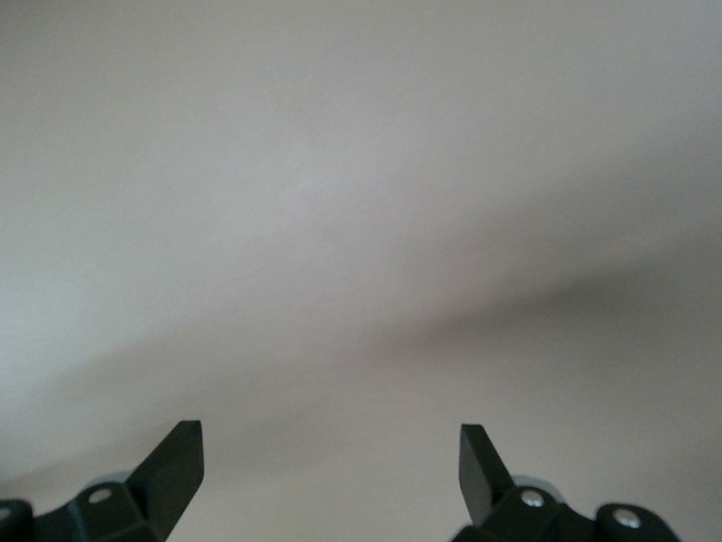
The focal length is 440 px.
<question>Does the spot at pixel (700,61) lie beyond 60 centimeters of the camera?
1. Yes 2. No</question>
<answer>2</answer>
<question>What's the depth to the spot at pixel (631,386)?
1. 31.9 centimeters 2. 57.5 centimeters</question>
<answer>1</answer>
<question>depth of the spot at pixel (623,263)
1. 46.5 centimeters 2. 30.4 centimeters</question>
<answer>2</answer>
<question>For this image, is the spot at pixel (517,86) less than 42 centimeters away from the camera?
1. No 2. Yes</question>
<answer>2</answer>
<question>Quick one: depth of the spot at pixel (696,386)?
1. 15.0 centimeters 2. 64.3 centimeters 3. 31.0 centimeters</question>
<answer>3</answer>
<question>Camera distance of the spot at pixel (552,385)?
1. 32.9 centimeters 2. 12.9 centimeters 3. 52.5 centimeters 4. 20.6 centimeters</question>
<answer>1</answer>
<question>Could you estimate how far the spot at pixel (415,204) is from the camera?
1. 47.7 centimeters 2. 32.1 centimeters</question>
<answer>2</answer>
